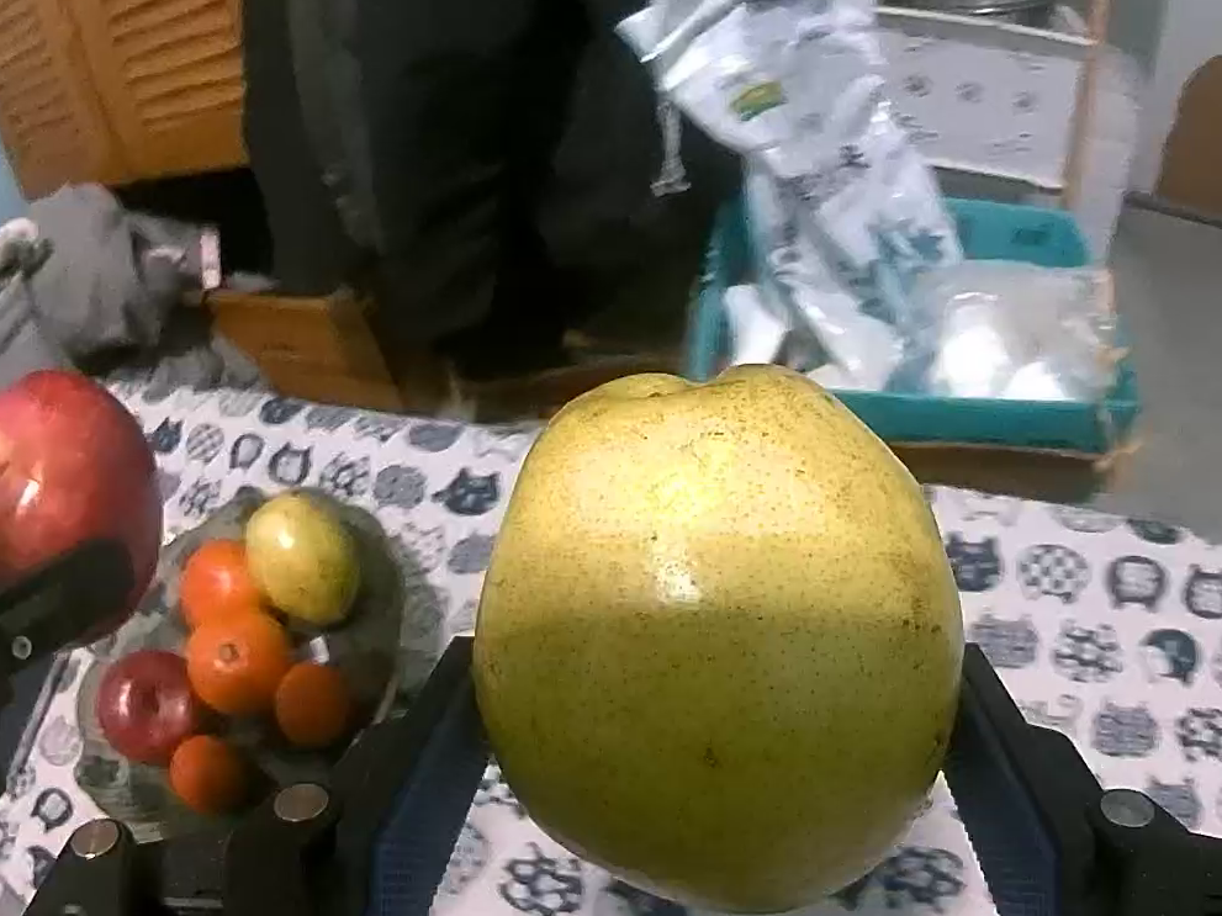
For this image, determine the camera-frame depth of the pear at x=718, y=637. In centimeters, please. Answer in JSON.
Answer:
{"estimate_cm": 7.9}
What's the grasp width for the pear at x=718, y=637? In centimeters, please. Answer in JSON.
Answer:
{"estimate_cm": 6.2}
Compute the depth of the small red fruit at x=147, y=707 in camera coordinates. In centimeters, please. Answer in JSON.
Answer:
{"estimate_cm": 32.1}
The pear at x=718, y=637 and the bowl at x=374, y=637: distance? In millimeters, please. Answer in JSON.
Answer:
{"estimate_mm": 392}
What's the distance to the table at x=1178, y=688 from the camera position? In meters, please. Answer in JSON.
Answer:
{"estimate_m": 0.360}
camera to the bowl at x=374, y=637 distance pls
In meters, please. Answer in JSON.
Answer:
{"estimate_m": 0.407}
